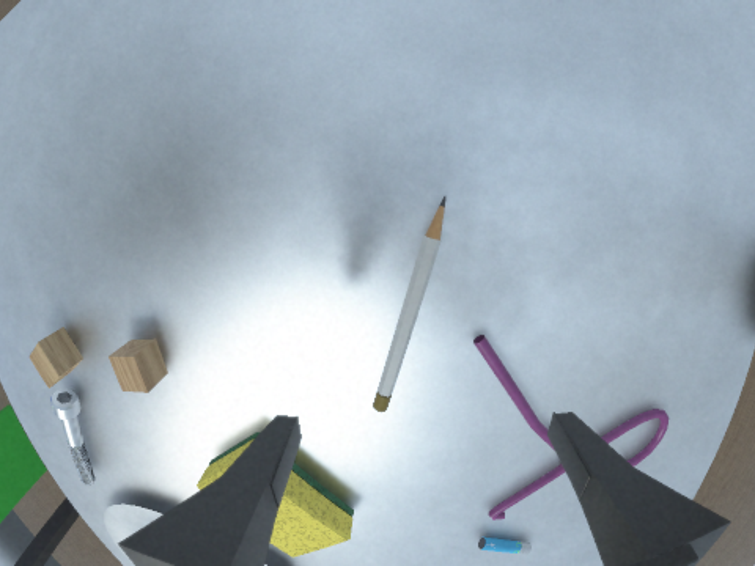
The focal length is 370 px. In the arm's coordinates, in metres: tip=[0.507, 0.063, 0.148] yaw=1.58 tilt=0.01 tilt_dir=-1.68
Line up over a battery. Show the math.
Battery: at (504, 546)
Where the gripper would land: (421, 351)
Gap right in the picture ≈ 0.069 m
Gap up in the picture ≈ -0.168 m
Picture right, in the arm's axes = (cos(yaw), sin(yaw)) = (cos(1.58), sin(1.58)) = (-0.009, 1.000)
Picture up, in the arm's axes = (-sin(yaw), cos(yaw)) = (-1.000, -0.009)
Move = gap right × picture right + gap up × picture up = 0.069 × (-0.009, 1.000) + (-0.168) × (-1.000, -0.009) = (0.167, 0.071) m
Target = tip + move = (0.507, 0.063) + (0.167, 0.071) = (0.674, 0.134) m
Distance to move = √(0.167² + 0.071²) = 0.181 m
Already lined up (within 0.02 m)? 0.181 ≥ 0.02, so no
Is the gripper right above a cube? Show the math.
Cube: at (139, 365)
Where the gripper would land: (421, 351)
Gap right in the picture ≈ -0.150 m
Gap up in the picture ≈ -0.008 m
Picture right, in the arm's axes = (cos(yaw), sin(yaw)) = (cos(1.58), sin(1.58)) = (-0.009, 1.000)
Picture up, in the arm's axes = (-sin(yaw), cos(yaw)) = (-1.000, -0.009)
Move = gap right × picture right + gap up × picture up = -0.150 × (-0.009, 1.000) + (-0.008) × (-1.000, -0.009) = (0.009, -0.150) m
Target = tip + move = (0.507, 0.063) + (0.009, -0.150) = (0.516, -0.087) m
Distance to move = √(0.009² + (-0.150)²) = 0.150 m
Lined up (within 0.02 m)? 0.150 ≥ 0.02, so no
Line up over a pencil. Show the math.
Pencil: at (409, 310)
Where the gripper would land: (421, 351)
Gap right in the picture ≈ -0.007 m
Gap up in the picture ≈ 0.024 m
Picture right, in the arm's axes = (cos(yaw), sin(yaw)) = (cos(1.58), sin(1.58)) = (-0.009, 1.000)
Picture up, in the arm's axes = (-sin(yaw), cos(yaw)) = (-1.000, -0.009)
Move = gap right × picture right + gap up × picture up = -0.007 × (-0.009, 1.000) + 0.024 × (-1.000, -0.009) = (-0.024, -0.007) m
Target = tip + move = (0.507, 0.063) + (-0.024, -0.007) = (0.483, 0.056) m
Distance to move = √((-0.024)² + (-0.007)²) = 0.025 m
Already lined up (within 0.02 m)? 0.025 ≥ 0.02, so no
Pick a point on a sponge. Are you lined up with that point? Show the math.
Sponge: at (299, 511)
Where the gripper would land: (421, 351)
Gap right in the picture ≈ -0.068 m
Gap up in the picture ≈ -0.097 m
Picture right, in the arm's axes = (cos(yaw), sin(yaw)) = (cos(1.58), sin(1.58)) = (-0.009, 1.000)
Picture up, in the arm's axes = (-sin(yaw), cos(yaw)) = (-1.000, -0.009)
Move = gap right × picture right + gap up × picture up = -0.068 × (-0.009, 1.000) + (-0.097) × (-1.000, -0.009) = (0.098, -0.067) m
Target = tip + move = (0.507, 0.063) + (0.098, -0.067) = (0.605, -0.004) m
Distance to move = √(0.098² + (-0.067)²) = 0.119 m
Lined up (within 0.02 m)? 0.119 ≥ 0.02, so no
